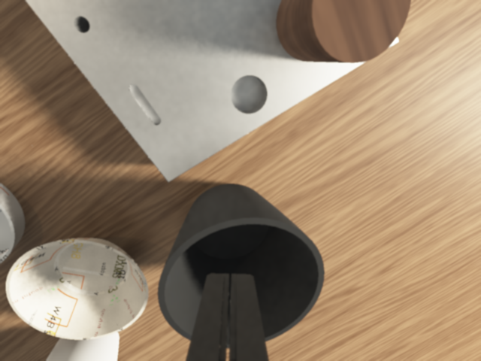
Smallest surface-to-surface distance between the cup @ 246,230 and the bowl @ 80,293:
0.024 metres
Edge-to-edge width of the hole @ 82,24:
0.007 metres
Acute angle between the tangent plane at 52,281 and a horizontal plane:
55 deg
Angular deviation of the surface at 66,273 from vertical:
90 deg
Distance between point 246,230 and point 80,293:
0.132 metres
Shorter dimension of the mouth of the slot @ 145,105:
0.005 metres
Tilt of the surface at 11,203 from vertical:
5 deg
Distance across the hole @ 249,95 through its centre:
0.020 metres
